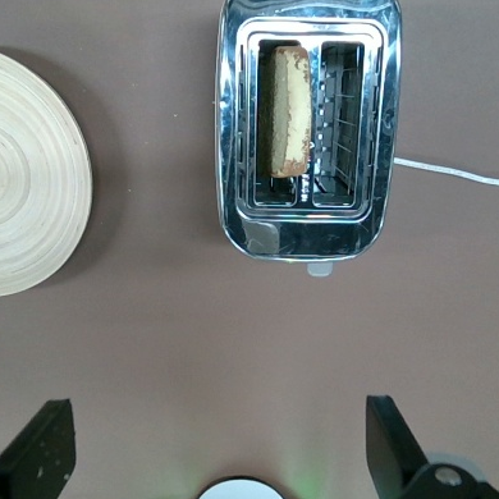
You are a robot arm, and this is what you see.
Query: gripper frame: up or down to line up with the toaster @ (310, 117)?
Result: Up.
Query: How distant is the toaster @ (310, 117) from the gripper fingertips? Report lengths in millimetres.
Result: Roughly 260 mm.
